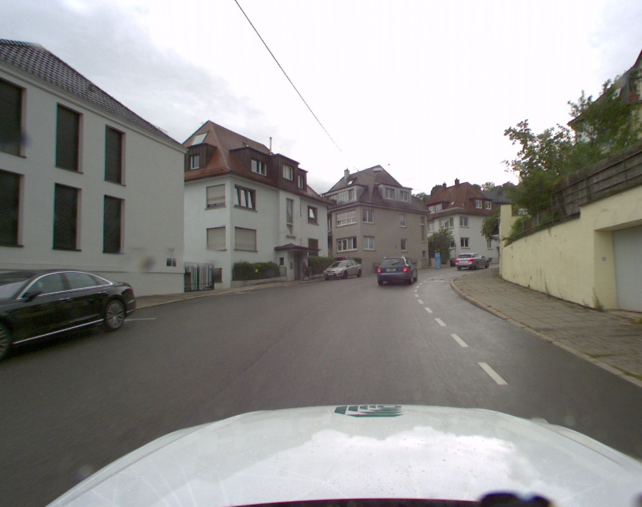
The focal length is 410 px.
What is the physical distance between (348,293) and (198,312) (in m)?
5.86

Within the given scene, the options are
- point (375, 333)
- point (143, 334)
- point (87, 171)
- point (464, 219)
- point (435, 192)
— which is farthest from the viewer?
point (435, 192)

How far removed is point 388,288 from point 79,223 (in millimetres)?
12452

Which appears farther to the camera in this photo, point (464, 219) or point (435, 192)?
point (435, 192)

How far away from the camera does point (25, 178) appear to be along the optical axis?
1447 centimetres

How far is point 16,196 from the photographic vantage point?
1426 centimetres

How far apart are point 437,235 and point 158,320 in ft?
154

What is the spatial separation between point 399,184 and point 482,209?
50.1 ft

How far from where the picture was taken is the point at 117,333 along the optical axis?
9.79 m

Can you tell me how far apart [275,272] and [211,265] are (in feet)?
15.3

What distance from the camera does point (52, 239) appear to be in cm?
1528

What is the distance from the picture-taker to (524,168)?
13.2 metres

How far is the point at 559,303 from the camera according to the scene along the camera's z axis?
33.7 feet

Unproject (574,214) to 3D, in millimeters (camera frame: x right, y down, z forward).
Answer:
(7192, -1073, 10857)

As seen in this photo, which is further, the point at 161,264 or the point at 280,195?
the point at 280,195

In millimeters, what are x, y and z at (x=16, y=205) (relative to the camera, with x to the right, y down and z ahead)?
(-9726, -1545, 14362)

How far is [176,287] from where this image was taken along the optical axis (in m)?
21.1

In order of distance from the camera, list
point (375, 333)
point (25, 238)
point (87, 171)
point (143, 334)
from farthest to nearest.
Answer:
point (87, 171) → point (25, 238) → point (143, 334) → point (375, 333)

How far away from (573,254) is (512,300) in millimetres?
2033

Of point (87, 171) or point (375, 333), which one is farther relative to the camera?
point (87, 171)

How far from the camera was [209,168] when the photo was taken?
30.7 meters

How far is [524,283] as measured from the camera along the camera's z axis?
1453 cm

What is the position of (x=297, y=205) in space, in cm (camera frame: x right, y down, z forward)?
(-185, -411, 3570)
